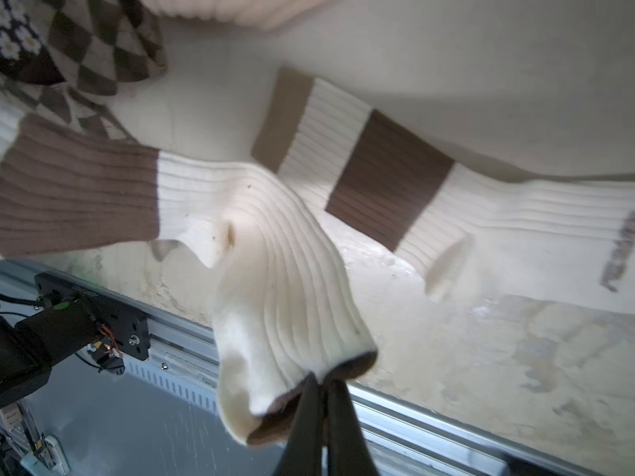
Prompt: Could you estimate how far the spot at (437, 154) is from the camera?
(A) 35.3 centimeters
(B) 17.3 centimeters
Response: B

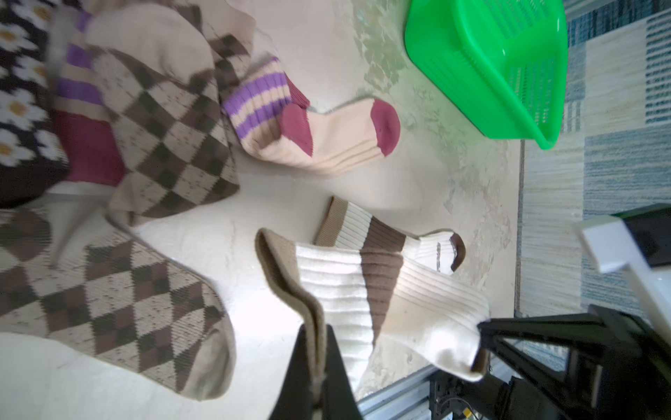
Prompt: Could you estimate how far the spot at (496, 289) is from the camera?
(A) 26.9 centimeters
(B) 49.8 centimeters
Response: B

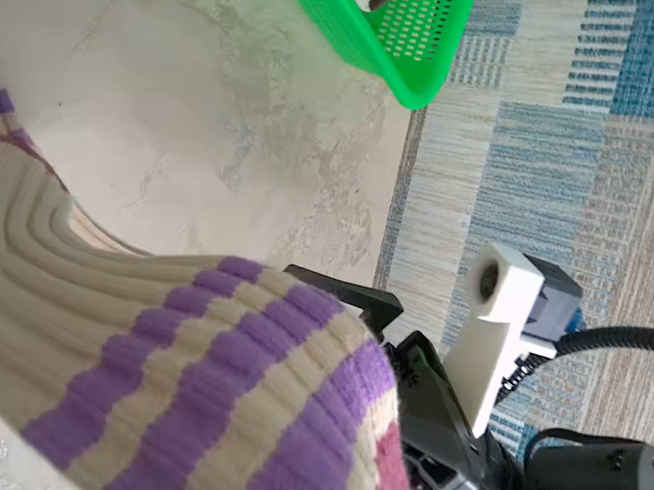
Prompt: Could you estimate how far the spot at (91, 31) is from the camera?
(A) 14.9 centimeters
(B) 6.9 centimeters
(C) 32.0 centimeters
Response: C

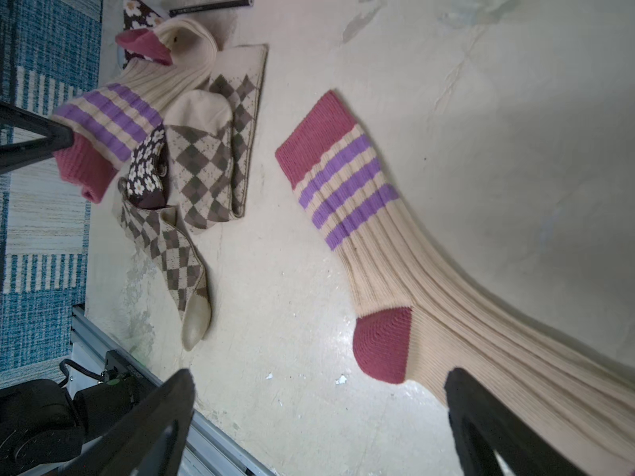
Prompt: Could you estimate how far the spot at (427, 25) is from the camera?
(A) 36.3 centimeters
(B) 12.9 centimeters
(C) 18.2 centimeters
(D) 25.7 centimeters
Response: C

